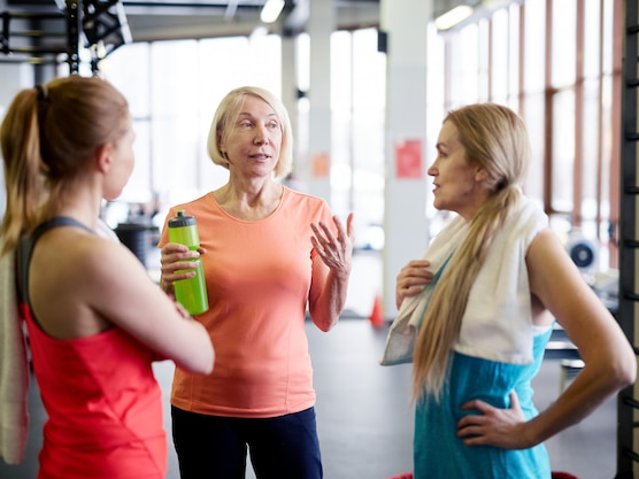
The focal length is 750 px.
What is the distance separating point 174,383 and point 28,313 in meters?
0.67

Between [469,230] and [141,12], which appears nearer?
[469,230]

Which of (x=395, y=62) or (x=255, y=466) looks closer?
(x=255, y=466)

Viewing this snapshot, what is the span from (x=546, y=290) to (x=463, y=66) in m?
12.5

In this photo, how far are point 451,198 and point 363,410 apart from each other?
314cm

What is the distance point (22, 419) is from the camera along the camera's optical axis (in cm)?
136

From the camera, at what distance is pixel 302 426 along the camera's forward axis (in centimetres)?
180

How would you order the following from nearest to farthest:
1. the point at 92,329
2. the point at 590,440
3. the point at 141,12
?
the point at 92,329, the point at 590,440, the point at 141,12

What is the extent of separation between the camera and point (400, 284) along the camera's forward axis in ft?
4.92

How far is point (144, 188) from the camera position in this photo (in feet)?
52.0

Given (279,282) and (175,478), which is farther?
(175,478)

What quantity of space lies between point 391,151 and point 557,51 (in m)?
4.08

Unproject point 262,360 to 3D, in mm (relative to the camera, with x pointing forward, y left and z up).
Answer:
(1785, 135, -286)

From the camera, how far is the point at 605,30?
27.7ft

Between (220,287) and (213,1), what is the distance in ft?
42.2

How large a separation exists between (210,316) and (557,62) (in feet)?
29.7

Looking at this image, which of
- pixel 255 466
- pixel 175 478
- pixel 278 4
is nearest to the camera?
pixel 255 466

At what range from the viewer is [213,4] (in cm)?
1320

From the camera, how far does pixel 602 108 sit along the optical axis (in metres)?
8.51

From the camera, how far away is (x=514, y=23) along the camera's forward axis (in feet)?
36.3

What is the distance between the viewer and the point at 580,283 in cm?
125

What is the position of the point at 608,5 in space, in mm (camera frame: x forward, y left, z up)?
(8303, -3208, 2602)

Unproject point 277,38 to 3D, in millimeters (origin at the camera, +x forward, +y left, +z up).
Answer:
(14624, 814, 3905)
